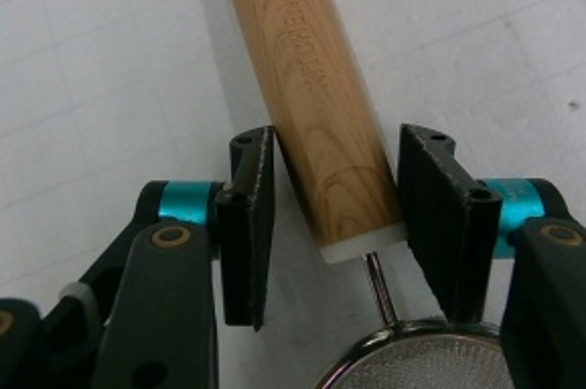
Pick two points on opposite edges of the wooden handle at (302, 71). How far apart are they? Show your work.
Real size ≈ 2.2 cm
Edges: (260, 86), (352, 55)
Size in the image = √((352 - 260)² + (86 - 55)²) = 97 px
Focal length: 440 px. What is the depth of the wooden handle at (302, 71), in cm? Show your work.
Depth = focal length × real size / size in the image = 440 × 2.2 / 97 = 10.0 cm
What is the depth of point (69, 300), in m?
0.061
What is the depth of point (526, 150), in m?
0.110
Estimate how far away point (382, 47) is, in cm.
11.7
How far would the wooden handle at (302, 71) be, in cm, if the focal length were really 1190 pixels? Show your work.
Depth = focal length × real size / size in the image = 1190 × 2.2 / 97 = 27.0 cm
